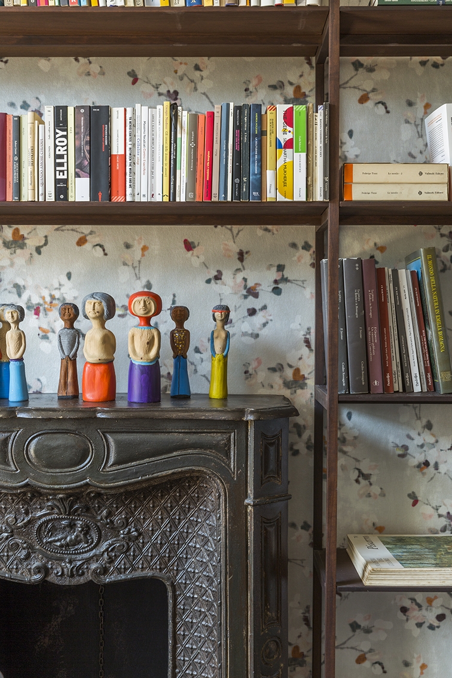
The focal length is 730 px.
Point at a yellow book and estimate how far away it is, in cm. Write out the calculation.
Pixel: (166, 151)
Opposite edges: (165, 201), (167, 101)
Size in pixels = sqrt((167 - 165)^2 + (201 - 101)^2) = 100 px
Real size: about 21.6 cm
Distance = focal length * real size / size in pixels = 730 * 21.6 / 100 = 157.7 cm
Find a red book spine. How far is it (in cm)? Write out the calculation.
Pixel: (372, 325)
Opposite edges: (368, 259), (376, 392)
Size in pixels = sqrt((376 - 368)^2 + (392 - 259)^2) = 133 px
Real size: about 29.4 cm
Distance = focal length * real size / size in pixels = 730 * 29.4 / 133 = 161.4 cm
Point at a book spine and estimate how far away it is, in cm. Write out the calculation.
Pixel: (355, 326)
Opposite edges: (352, 259), (359, 393)
Size in pixels = sqrt((359 - 352)^2 + (393 - 259)^2) = 134 px
Real size: about 29.2 cm
Distance = focal length * real size / size in pixels = 730 * 29.2 / 134 = 159.1 cm
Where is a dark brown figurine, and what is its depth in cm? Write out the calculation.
Pixel: (69, 351)
Opposite edges: (67, 397), (69, 302)
Size in pixels = sqrt((69 - 67)^2 + (397 - 302)^2) = 95 px
Real size: about 21.5 cm
Distance = focal length * real size / size in pixels = 730 * 21.5 / 95 = 165.2 cm
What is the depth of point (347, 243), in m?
1.836
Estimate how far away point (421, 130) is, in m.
1.816
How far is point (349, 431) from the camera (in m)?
1.842
